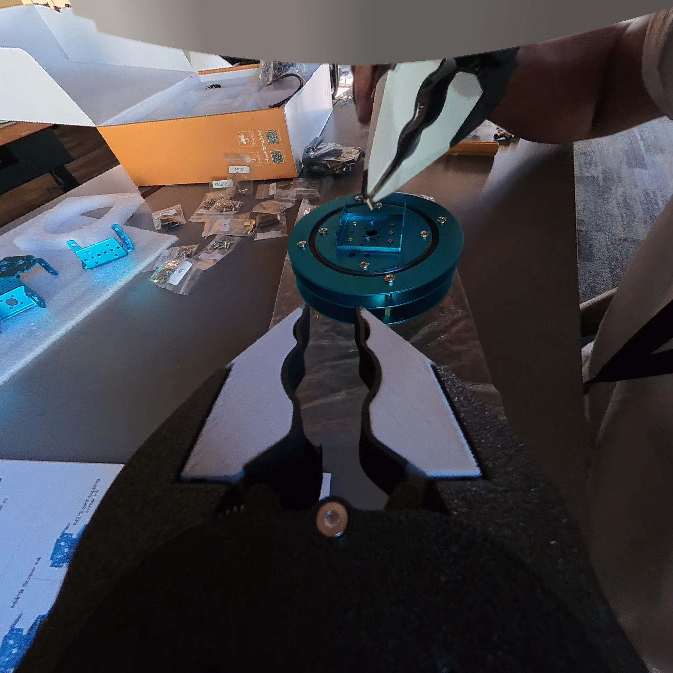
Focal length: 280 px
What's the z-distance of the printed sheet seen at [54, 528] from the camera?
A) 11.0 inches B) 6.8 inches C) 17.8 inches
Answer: B
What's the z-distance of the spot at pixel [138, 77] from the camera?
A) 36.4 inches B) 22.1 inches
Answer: B
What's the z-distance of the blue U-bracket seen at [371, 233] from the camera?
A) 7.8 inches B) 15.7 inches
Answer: A
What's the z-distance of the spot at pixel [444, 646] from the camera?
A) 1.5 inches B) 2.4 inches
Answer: A
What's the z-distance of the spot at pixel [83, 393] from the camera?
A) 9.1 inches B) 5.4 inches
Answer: A
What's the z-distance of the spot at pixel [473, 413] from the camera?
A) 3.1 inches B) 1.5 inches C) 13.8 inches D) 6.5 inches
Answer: A
